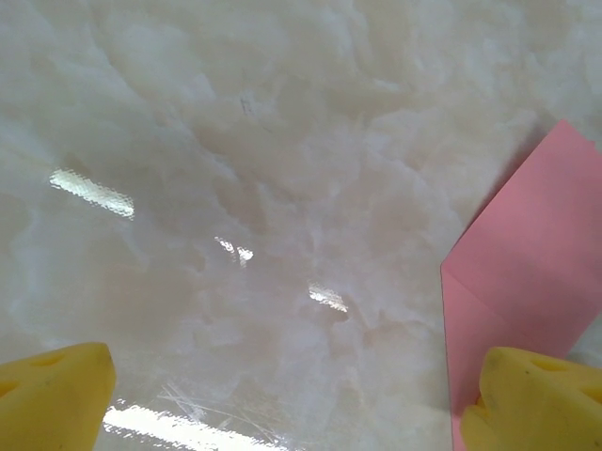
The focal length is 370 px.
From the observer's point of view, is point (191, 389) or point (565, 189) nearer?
point (191, 389)

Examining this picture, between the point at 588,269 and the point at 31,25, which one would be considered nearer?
the point at 31,25

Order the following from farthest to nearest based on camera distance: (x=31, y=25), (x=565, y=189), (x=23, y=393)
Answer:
(x=565, y=189) > (x=31, y=25) > (x=23, y=393)

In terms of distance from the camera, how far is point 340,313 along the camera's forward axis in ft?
0.557

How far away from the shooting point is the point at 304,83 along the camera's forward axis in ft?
0.526

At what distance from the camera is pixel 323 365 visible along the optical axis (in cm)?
16.9

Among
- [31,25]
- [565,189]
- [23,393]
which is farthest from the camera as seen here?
[565,189]

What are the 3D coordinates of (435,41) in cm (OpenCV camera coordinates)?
(6.9, -9.1, 17.9)

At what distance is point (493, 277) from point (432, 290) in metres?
0.039

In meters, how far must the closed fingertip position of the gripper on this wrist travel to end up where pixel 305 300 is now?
0.071

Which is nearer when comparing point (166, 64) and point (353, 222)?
point (166, 64)

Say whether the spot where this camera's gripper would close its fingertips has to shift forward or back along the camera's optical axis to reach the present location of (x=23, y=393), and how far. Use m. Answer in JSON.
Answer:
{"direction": "back", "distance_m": 0.028}

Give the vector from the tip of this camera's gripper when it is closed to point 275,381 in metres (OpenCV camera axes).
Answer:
(-0.010, 0.033, 0.069)

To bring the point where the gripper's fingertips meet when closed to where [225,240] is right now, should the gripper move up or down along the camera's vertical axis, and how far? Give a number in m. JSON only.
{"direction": "up", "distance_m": 0.030}

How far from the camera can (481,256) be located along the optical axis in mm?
192

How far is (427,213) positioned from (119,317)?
145 millimetres

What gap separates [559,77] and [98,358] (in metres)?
0.252

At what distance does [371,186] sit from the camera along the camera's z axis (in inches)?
6.76

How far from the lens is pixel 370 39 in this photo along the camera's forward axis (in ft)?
0.553

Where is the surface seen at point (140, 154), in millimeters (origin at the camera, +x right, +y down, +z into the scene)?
(-60, -29, 143)

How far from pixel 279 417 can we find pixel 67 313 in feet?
0.322

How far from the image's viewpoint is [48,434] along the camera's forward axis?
0.235ft

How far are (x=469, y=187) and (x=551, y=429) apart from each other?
13.8cm

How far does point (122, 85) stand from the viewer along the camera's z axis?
14.0 cm

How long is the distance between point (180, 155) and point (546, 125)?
194 millimetres

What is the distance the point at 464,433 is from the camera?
17.4 cm

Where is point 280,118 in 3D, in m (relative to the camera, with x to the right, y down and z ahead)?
(-0.006, -0.047, 0.158)
